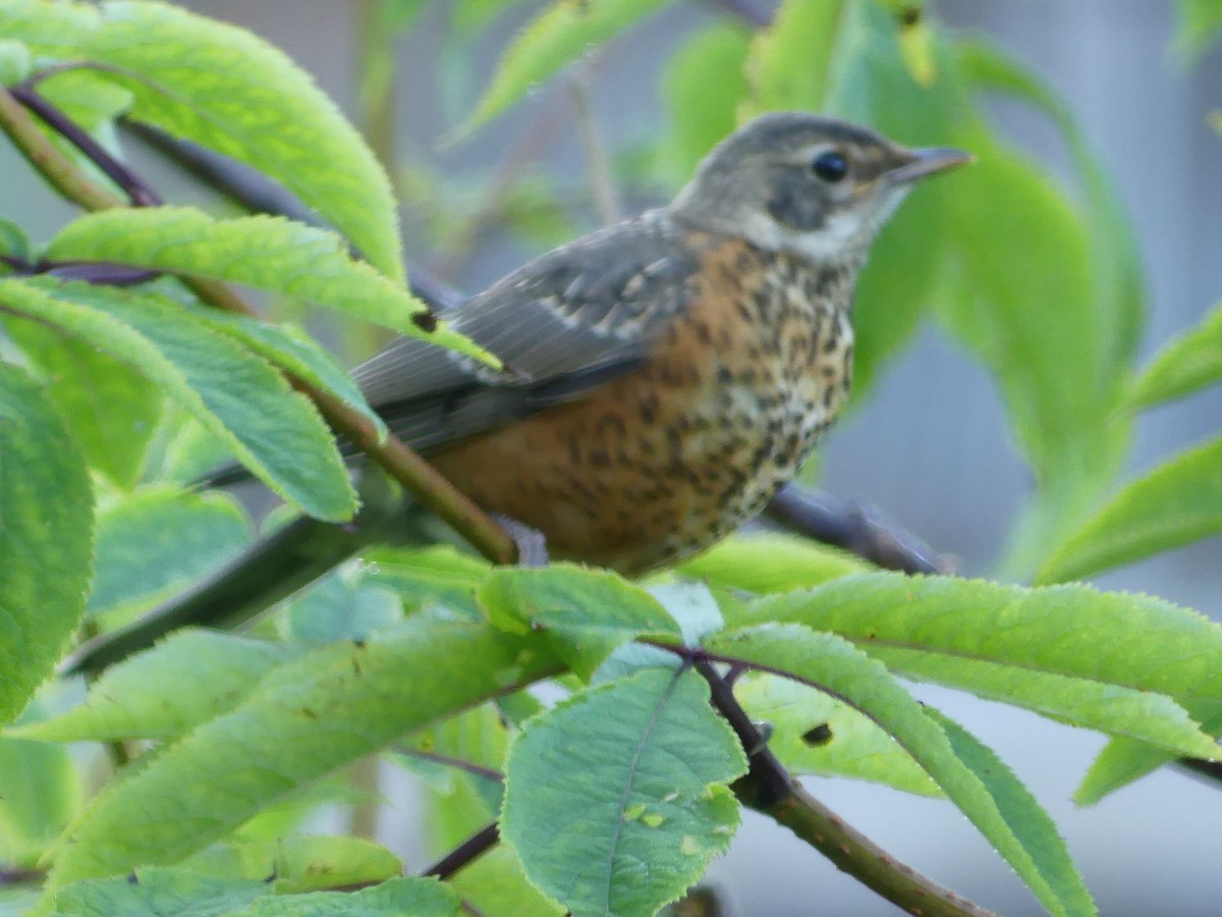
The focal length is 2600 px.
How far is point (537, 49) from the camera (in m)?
0.58
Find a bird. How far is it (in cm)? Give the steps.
Location: (623, 368)
Edge pixels: (61, 667), (965, 160)
Apparent span = sqrt((965 - 61)**2 + (667 - 160)**2) = 1036 px
True span ~ 24.6 cm
Distance from the camera = focal length * true span / apparent span = 2600 * 24.6 / 1036 = 61.7 cm
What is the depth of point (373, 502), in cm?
61.3
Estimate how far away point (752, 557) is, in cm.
51.7
